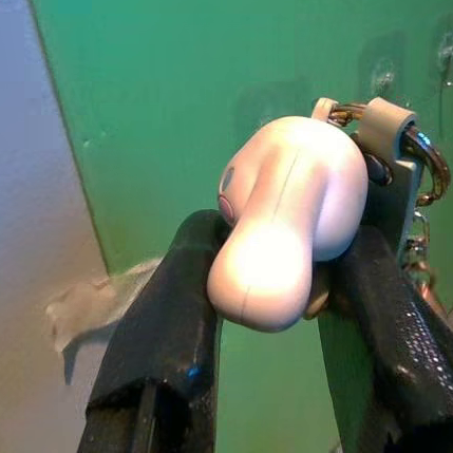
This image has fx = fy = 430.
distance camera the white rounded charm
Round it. Looks like 7 cm.
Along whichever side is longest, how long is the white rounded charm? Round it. I'd guess 4 cm.
